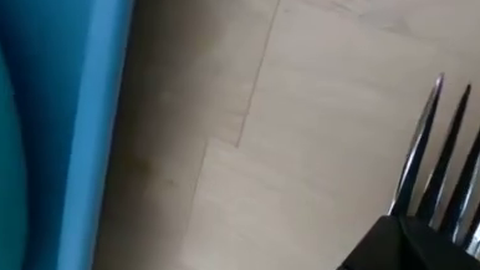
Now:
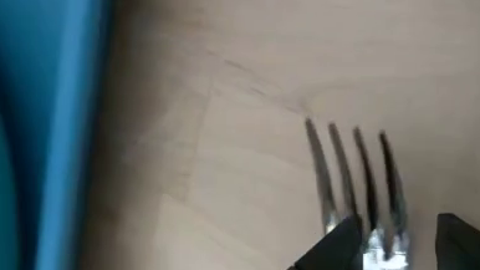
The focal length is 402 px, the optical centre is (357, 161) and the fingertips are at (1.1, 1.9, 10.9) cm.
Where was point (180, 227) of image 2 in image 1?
[230, 175]
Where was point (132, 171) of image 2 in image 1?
[171, 109]
